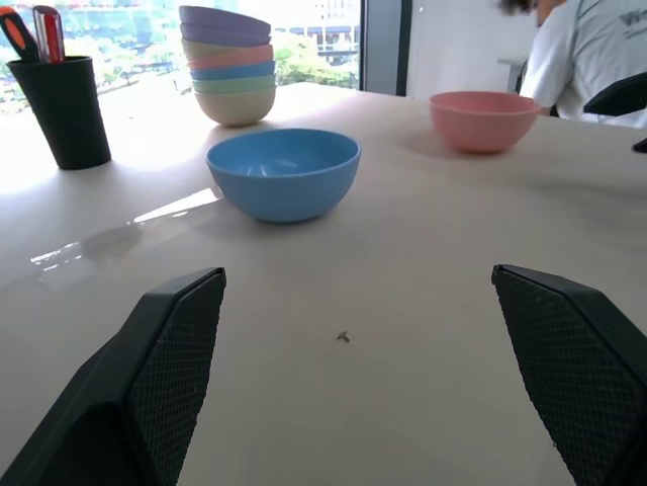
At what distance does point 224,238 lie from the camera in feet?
1.099

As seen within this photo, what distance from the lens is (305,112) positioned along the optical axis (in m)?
0.732

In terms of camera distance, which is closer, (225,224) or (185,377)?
(185,377)

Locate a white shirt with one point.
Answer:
(591, 51)

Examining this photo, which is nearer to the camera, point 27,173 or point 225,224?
point 225,224

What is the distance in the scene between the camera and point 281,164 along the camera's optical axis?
402 mm

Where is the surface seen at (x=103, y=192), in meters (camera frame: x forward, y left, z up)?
(0.436, 0.243, 0.057)

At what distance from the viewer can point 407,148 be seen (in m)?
0.524

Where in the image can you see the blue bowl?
(283, 171)

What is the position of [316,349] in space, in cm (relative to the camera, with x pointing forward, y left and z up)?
(21.8, 0.4, -5.7)

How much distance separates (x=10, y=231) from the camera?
36.8cm

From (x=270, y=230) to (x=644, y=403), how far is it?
30.1 cm

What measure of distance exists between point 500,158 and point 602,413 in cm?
46.1

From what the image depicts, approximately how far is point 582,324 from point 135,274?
0.293 m

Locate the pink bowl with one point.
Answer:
(483,119)

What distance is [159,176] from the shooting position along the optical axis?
18.59 inches

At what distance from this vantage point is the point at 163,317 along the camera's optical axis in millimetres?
71

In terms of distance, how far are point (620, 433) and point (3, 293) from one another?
0.357 metres

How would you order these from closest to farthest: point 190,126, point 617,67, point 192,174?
point 192,174 → point 190,126 → point 617,67

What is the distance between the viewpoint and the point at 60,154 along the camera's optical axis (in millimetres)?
472
